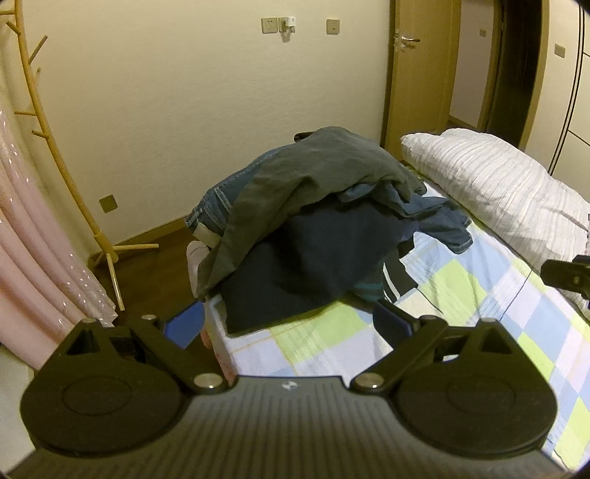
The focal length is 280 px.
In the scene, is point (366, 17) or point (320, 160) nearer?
point (320, 160)

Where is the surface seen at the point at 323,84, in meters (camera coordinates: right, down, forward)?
(0.211, -0.948, 1.513)

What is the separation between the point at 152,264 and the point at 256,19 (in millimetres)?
1490

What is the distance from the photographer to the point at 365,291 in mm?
505

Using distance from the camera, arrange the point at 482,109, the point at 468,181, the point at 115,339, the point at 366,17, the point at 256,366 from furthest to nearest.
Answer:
the point at 482,109
the point at 366,17
the point at 468,181
the point at 256,366
the point at 115,339

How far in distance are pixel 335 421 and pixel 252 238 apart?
1.308 feet

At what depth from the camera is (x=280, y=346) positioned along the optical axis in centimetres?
45.8

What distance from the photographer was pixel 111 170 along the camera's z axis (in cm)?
121.2

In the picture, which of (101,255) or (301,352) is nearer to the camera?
(301,352)

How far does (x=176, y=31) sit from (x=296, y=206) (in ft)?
3.882

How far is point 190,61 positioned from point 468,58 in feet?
10.075

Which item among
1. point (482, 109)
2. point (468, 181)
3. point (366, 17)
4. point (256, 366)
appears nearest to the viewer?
point (256, 366)

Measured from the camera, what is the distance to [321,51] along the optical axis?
1350mm

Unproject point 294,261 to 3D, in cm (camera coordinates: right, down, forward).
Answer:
(0.6, 4.2, 46.0)

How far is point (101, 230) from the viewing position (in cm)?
137.1

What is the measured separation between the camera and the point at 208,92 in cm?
123.8

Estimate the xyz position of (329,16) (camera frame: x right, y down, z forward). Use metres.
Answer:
(0.230, -1.288, 1.204)

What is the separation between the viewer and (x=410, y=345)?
7.6cm

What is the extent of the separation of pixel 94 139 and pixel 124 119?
0.188m

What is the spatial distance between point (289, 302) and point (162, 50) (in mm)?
1272

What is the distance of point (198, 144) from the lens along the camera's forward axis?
139.8 centimetres

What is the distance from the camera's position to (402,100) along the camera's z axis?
1786mm
